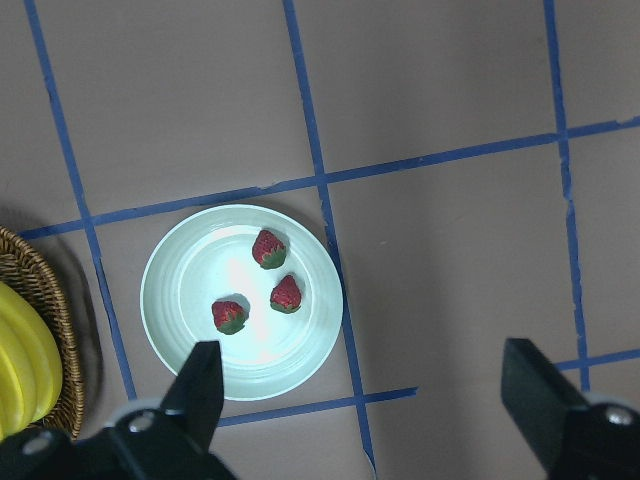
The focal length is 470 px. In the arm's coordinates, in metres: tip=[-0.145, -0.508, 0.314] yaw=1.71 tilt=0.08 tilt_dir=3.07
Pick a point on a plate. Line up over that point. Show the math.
Plate: at (203, 264)
Spot straight below the gripper: (342, 236)
Gap right in the picture ~ -0.139 m
Gap up in the picture ~ -0.026 m
Picture right, in the arm's axes = (cos(yaw), sin(yaw)) = (cos(1.71), sin(1.71)) = (-0.139, 0.990)
Picture up, in the arm's axes = (-sin(yaw), cos(yaw)) = (-0.990, -0.139)
Move = gap right * picture right + gap up * picture up = -0.139 * (-0.139, 0.990) + (-0.026) * (-0.990, -0.139) = (0.045, -0.134) m
Goal = tip + move = (-0.145, -0.508) + (0.045, -0.134) = (-0.100, -0.642) m
Distance to move = sqrt(0.045**2 + (-0.134)**2) = 0.141 m
Lined up before the move (within 0.02 m)? 0.141 >= 0.02, so no
